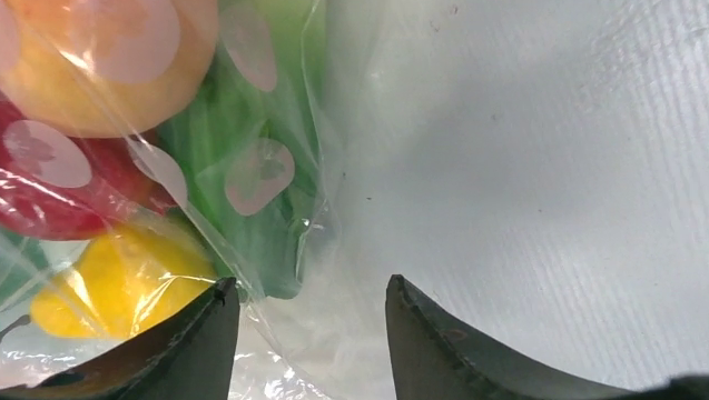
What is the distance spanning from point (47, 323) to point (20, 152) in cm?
10.2

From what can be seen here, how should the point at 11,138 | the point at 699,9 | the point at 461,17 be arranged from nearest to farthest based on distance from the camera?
the point at 11,138, the point at 699,9, the point at 461,17

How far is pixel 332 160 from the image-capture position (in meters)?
0.226

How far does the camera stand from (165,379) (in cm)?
7.3

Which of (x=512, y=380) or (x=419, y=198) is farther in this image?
(x=419, y=198)

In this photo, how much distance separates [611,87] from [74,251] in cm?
21.9

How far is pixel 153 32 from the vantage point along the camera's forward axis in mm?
126

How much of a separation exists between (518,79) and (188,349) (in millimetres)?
155

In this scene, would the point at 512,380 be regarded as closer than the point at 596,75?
Yes

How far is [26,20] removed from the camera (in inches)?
4.50

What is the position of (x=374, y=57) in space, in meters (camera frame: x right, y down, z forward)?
(0.007, -0.060, 0.206)

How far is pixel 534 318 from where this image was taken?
0.688 ft

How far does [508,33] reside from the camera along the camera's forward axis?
185mm

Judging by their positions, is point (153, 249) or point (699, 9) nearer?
point (699, 9)

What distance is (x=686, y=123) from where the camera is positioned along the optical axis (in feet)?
0.567

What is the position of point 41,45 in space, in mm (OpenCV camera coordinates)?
(-80, -40, 117)

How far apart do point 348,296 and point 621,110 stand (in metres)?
0.141

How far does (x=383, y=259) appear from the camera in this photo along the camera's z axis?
230 millimetres

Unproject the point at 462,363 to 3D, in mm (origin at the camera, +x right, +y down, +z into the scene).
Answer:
(18, 27, 81)

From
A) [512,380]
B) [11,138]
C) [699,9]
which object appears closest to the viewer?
[512,380]

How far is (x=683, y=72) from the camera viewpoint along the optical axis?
16.9 centimetres

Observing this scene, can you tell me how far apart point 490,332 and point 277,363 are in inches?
4.80
